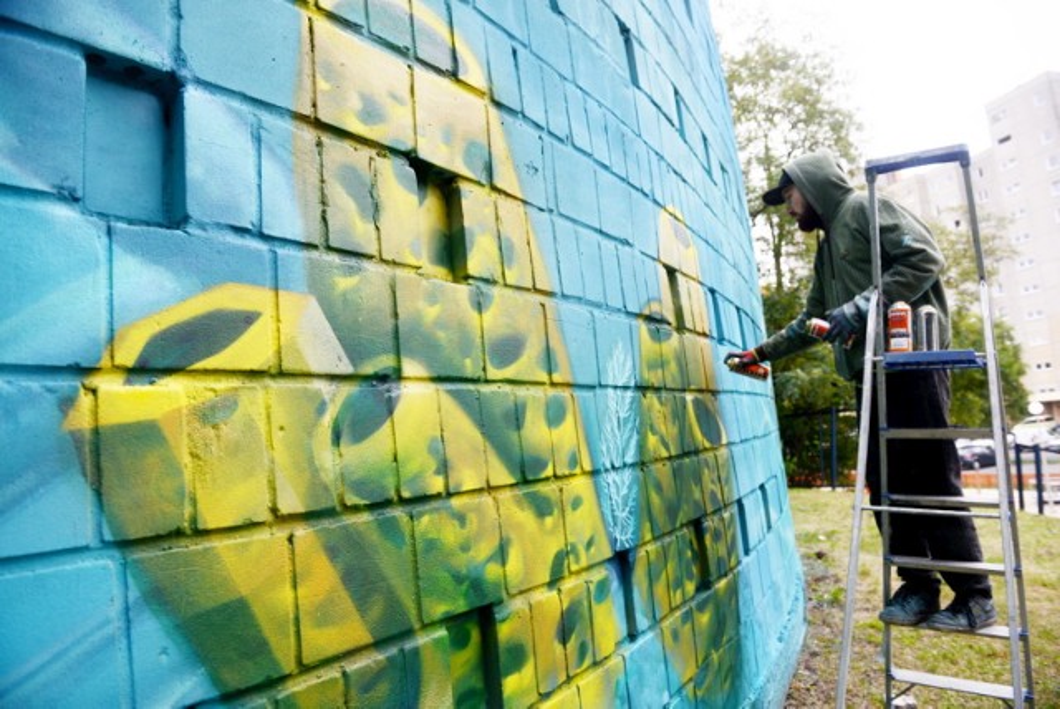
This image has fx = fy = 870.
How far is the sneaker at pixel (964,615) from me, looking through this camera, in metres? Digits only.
2.968
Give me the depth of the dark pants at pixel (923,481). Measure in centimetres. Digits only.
314.6
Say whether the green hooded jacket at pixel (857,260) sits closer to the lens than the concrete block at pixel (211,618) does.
No
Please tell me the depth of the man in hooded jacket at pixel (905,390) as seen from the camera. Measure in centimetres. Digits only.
318.1
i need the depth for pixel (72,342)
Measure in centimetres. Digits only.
137.6
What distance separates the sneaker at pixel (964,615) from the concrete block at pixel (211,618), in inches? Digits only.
100.6
